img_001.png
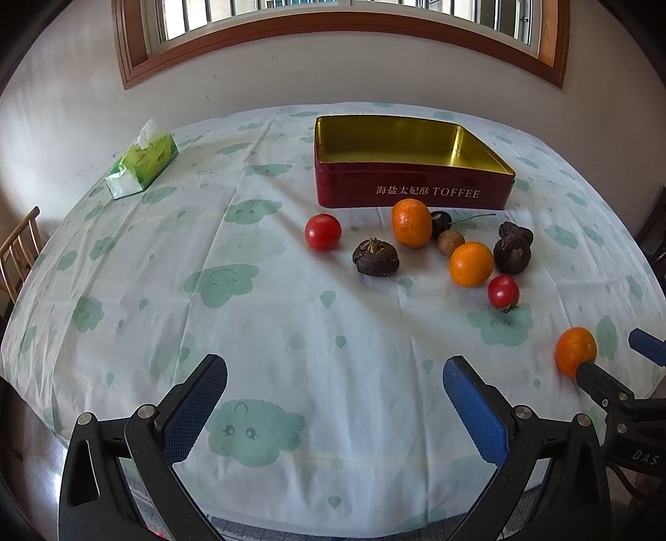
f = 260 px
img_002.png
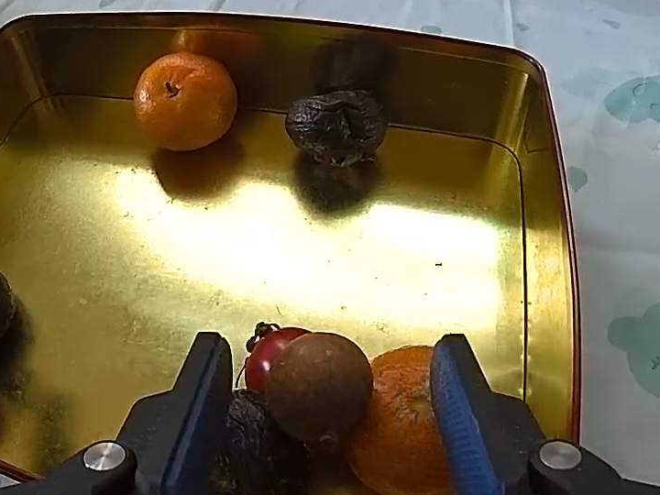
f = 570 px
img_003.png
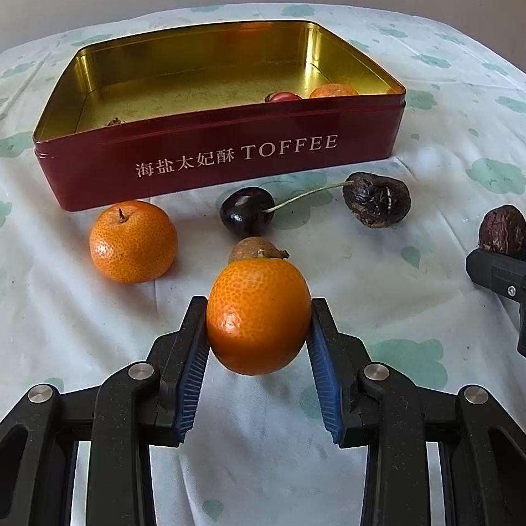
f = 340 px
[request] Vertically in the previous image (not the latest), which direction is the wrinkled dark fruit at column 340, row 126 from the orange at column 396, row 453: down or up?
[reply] Up
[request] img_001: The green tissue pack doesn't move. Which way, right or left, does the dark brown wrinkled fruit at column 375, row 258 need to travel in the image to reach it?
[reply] Left
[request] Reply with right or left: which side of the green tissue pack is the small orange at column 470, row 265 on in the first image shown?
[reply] Right
